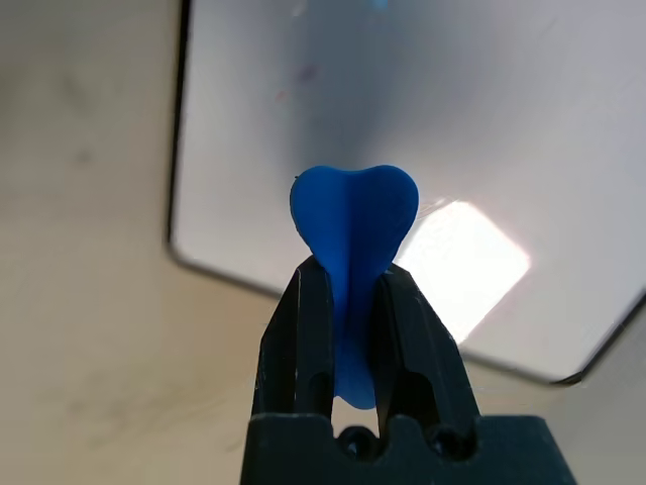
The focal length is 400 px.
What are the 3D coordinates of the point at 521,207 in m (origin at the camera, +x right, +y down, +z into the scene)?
(0.083, -0.014, 0.162)

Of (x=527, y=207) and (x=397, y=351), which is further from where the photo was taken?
(x=527, y=207)

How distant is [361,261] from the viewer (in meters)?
0.11

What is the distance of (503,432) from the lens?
63mm

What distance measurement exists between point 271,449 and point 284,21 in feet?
0.46

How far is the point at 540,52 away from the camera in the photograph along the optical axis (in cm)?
13.7

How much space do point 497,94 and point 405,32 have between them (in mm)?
40

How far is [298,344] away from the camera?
8.3 cm

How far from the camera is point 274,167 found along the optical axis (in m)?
0.17

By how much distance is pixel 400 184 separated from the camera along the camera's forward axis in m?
0.11

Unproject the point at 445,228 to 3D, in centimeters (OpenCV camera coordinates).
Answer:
(5.5, -0.6, 17.1)

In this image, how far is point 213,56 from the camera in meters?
0.15

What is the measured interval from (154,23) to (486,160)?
0.13 metres

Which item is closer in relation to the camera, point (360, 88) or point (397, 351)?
point (397, 351)

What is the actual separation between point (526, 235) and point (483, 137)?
4.7cm

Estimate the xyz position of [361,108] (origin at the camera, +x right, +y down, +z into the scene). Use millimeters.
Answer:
(17, -52, 154)

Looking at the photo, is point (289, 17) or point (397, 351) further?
point (289, 17)

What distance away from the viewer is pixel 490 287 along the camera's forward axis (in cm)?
18.2

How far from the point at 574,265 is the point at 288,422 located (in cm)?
15.9

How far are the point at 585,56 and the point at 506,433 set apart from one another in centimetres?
13.4

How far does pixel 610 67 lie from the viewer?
13.5 centimetres
